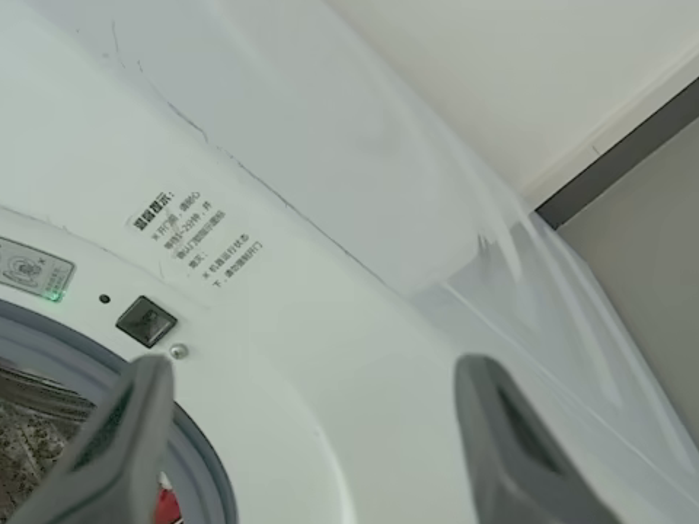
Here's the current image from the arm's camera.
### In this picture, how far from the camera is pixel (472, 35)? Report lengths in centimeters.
86.0

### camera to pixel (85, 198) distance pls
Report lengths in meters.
0.287

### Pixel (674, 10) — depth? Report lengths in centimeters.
85.1

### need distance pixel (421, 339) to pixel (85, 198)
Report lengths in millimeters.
159

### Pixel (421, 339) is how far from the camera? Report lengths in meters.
0.333

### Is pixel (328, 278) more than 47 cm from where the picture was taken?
nope

